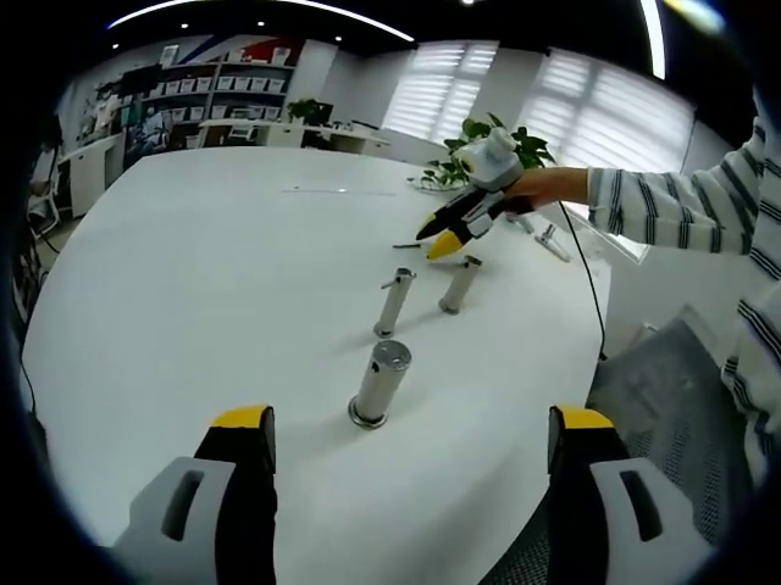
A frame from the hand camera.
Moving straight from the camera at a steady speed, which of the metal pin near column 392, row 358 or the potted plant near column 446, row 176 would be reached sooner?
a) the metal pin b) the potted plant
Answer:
a)
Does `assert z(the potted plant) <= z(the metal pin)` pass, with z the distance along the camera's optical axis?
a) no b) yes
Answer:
a)
